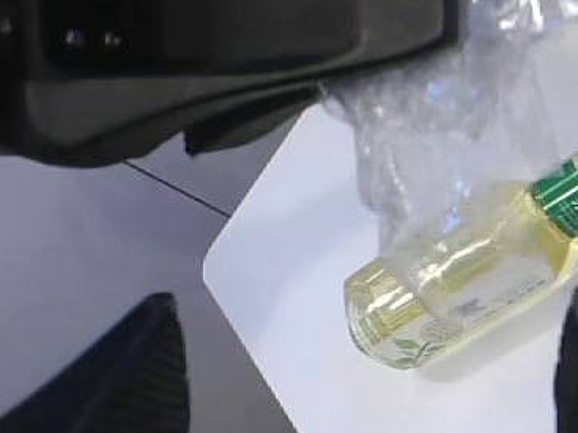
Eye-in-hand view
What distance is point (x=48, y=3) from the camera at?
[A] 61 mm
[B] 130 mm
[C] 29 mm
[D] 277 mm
B
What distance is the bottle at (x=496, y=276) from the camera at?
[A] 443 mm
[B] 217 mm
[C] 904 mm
A
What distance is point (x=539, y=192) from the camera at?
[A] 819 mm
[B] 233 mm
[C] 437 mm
C
